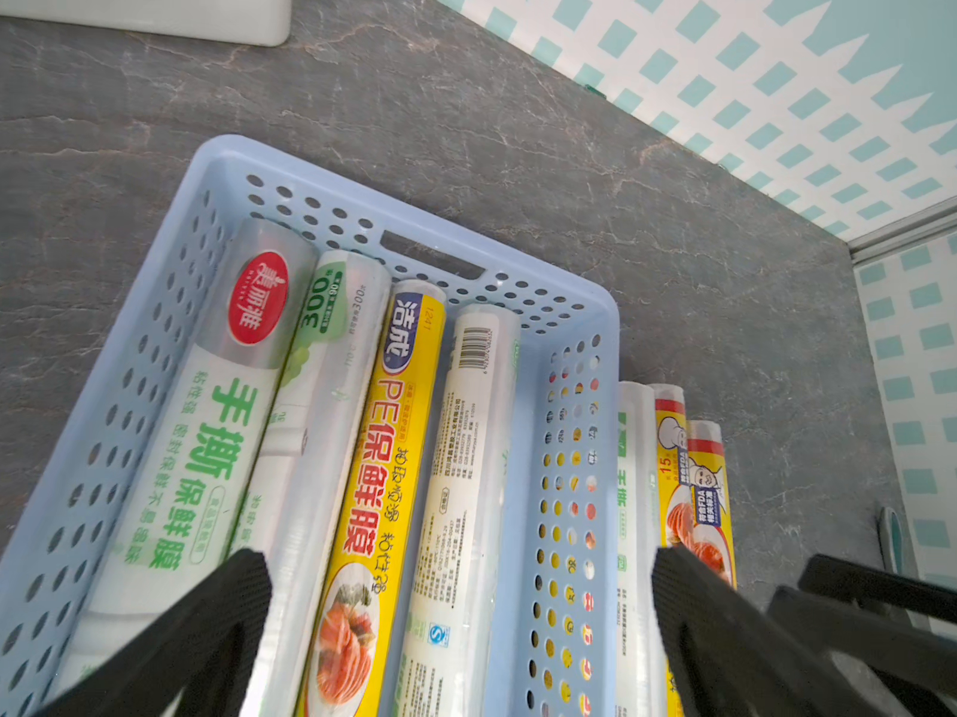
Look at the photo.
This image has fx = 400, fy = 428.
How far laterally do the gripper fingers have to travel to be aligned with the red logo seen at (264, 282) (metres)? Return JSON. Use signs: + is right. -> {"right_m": -0.103}
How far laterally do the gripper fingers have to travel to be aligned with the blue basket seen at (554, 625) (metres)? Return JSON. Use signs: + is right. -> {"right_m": 0.060}
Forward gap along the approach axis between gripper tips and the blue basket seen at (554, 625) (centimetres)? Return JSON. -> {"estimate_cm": 8.0}
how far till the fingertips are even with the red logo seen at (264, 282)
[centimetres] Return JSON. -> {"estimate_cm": 14.8}
